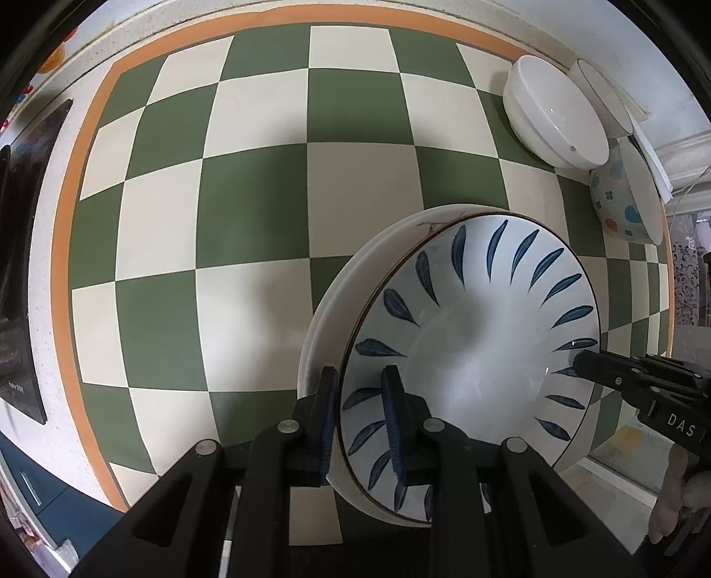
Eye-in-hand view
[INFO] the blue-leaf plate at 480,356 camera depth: 15.8 centimetres
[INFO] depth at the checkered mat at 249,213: 15.6 centimetres
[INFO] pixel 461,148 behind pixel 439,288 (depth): 3.2 centimetres
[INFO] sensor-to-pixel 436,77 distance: 17.1 centimetres
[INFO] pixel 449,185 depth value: 17.3 centimetres
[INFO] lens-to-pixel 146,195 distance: 14.5 centimetres
